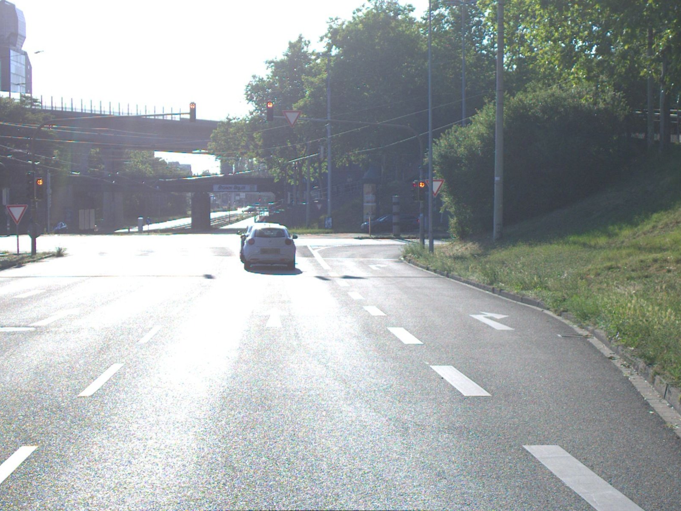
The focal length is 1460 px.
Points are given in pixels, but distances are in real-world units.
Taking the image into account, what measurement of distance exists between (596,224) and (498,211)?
10.3 meters

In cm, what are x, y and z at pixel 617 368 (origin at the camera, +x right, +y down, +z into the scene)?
(299, 122, 1582)

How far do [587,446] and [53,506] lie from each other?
4002 millimetres

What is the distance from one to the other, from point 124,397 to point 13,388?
4.13 feet

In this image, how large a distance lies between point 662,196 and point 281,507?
4603 centimetres

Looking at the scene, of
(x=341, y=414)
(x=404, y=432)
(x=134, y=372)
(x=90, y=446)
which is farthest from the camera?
(x=134, y=372)

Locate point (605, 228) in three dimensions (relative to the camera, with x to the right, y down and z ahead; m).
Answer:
(8.74, -0.88, 48.19)

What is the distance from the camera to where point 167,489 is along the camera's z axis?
8372 millimetres

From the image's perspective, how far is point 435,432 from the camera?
10.7m

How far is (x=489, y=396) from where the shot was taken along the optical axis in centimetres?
1305

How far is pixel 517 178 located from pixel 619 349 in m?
43.8

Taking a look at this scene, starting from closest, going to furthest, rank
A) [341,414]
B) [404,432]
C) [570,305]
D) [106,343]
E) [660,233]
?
[404,432], [341,414], [106,343], [570,305], [660,233]

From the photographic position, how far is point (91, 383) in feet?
45.1

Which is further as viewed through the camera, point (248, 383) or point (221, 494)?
point (248, 383)

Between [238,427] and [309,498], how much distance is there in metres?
2.78

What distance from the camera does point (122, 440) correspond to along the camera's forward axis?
1029 cm

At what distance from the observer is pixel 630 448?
396 inches

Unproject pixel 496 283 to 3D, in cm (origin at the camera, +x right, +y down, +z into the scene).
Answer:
(393, 69, 3686)

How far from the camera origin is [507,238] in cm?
5674

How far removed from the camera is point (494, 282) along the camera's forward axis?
36.8 metres

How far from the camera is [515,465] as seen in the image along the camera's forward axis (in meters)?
9.28

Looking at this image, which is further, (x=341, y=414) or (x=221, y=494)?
(x=341, y=414)
